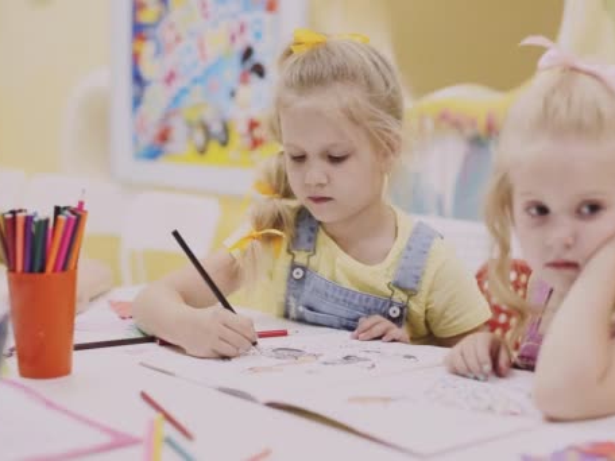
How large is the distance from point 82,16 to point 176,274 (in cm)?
213

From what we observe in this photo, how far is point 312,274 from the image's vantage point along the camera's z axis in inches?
54.3

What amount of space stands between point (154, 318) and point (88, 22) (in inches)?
88.9

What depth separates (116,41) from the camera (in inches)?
119

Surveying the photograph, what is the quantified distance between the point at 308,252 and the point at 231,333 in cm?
36

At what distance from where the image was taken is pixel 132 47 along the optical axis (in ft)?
9.78

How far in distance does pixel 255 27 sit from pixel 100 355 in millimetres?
1631

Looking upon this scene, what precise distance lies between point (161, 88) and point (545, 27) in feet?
4.68

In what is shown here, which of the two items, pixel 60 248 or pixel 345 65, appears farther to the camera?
pixel 345 65

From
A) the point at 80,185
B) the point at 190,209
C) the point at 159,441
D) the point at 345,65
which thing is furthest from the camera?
the point at 80,185

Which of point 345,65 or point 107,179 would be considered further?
point 107,179

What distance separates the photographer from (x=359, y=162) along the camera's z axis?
1316mm

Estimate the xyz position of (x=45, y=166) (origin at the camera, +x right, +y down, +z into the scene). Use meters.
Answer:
(-0.98, -0.24, 3.41)

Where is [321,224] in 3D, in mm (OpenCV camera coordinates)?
(23, -10, 1433)

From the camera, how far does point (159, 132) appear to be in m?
2.90

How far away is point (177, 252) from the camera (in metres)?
2.68

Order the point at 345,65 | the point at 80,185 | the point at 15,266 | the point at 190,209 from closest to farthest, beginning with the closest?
the point at 15,266, the point at 345,65, the point at 190,209, the point at 80,185

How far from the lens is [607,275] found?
2.80ft

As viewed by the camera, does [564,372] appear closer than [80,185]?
Yes

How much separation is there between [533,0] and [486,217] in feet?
3.28

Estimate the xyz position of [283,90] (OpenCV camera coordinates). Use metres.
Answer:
(-0.04, -0.21, 1.35)

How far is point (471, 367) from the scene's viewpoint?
952 millimetres

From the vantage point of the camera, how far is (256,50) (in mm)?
2548
